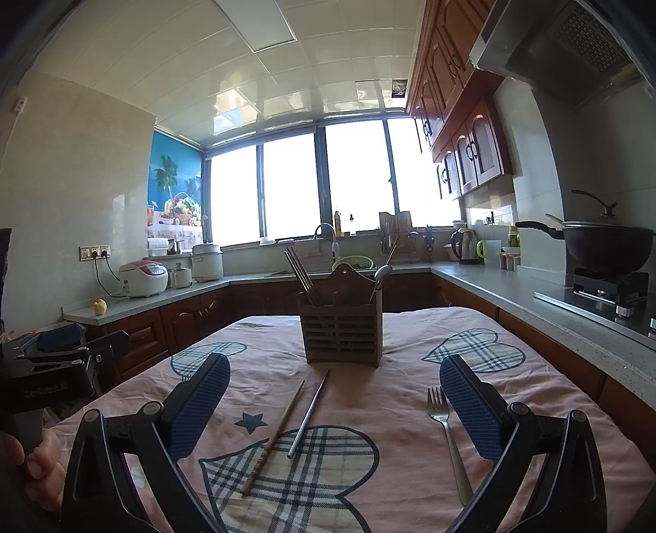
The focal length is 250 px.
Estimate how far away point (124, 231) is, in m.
1.24
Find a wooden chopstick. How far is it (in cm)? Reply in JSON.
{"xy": [253, 474], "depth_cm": 17.9}
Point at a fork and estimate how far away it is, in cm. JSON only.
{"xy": [436, 406], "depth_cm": 26.9}
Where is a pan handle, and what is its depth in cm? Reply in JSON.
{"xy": [538, 226], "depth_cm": 54.6}
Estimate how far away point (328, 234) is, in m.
2.04
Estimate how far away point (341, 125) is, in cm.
203.5
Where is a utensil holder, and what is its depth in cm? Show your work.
Position in the image: (345, 333)
Edge pixels: (302, 329), (382, 328)
Apparent span = sqrt((382 - 302)**2 + (329 - 328)**2) = 80 px
Real span ~ 14.0 cm
Depth = focal length * real span / apparent span = 250 * 14.0 / 80 = 43.8 cm
